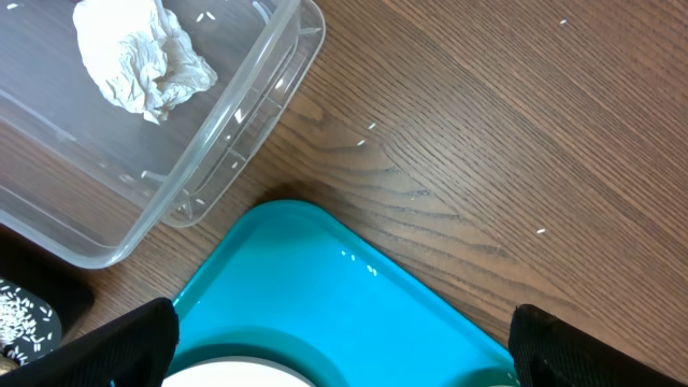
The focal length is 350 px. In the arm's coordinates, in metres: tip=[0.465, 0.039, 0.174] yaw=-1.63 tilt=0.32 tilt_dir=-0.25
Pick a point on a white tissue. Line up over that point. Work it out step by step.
White tissue: at (148, 71)
Where the gripper would land: (329, 205)
Gap right in the image ~ -0.112 m
Gap up in the image ~ 0.090 m
Image right, in the arm's axes = (cos(yaw), sin(yaw)) = (cos(-1.63), sin(-1.63)) = (-0.059, -0.998)
Image up, in the arm's axes = (-sin(yaw), cos(yaw)) = (0.998, -0.059)
Move = gap right * image right + gap up * image up = -0.112 * (-0.059, -0.998) + 0.090 * (0.998, -0.059) = (0.096, 0.106) m
New position = tip + move = (0.465, 0.039) + (0.096, 0.106) = (0.561, 0.145) m
Length of the move = sqrt(0.096**2 + 0.106**2) = 0.143 m
Lined up before the move (within 0.02 m)? 0.143 >= 0.02, so no
